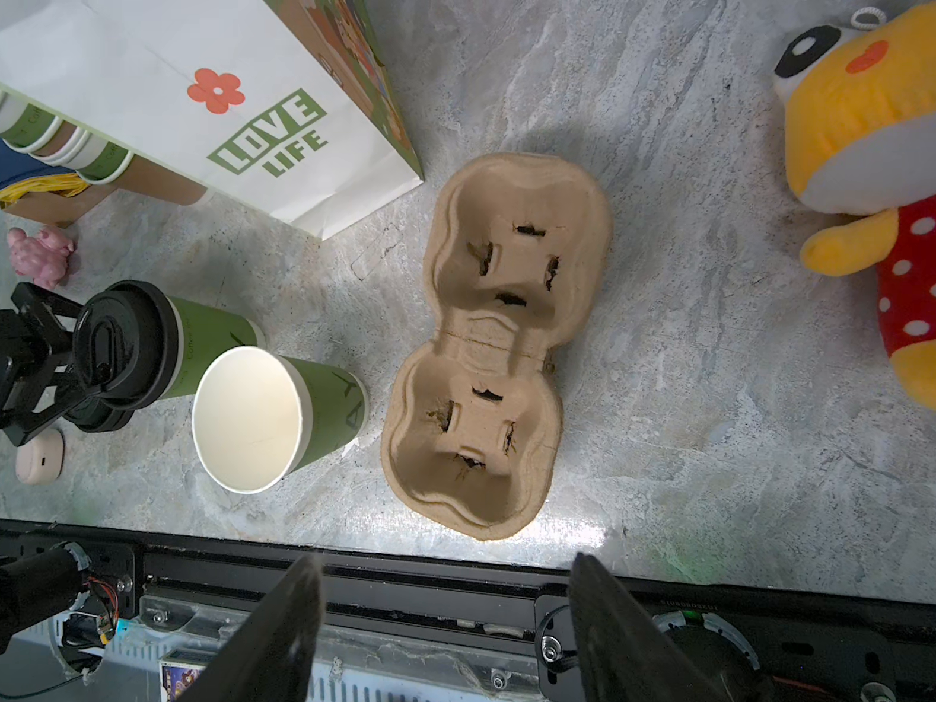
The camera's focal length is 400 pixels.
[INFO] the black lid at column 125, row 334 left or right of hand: left
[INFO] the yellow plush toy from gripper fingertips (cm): 28
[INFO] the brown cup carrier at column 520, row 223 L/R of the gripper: right
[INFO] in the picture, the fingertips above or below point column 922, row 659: above
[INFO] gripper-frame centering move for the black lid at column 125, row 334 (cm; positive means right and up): -22, -3
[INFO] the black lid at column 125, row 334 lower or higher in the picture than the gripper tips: higher
